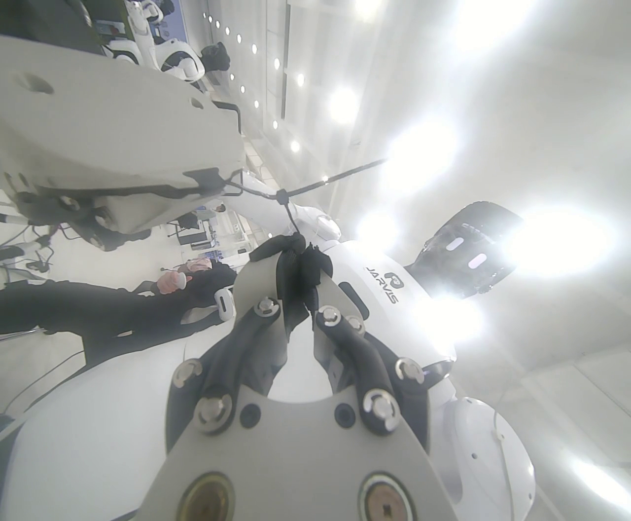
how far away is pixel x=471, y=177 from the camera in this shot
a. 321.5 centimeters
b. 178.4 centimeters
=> a
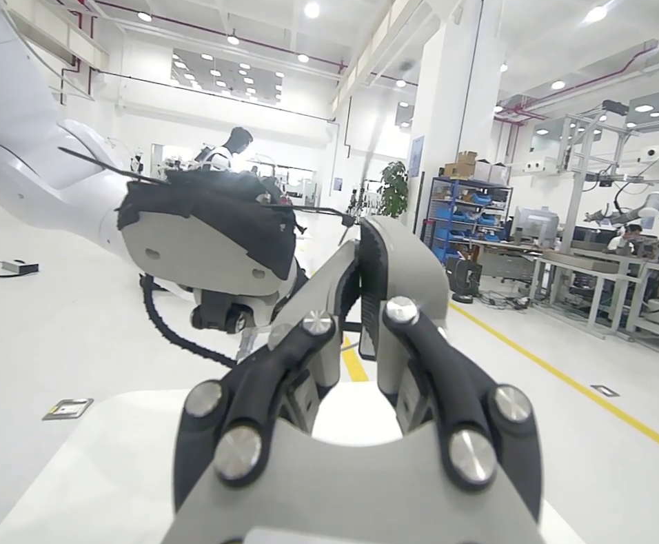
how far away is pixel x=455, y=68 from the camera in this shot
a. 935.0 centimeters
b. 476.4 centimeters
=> b
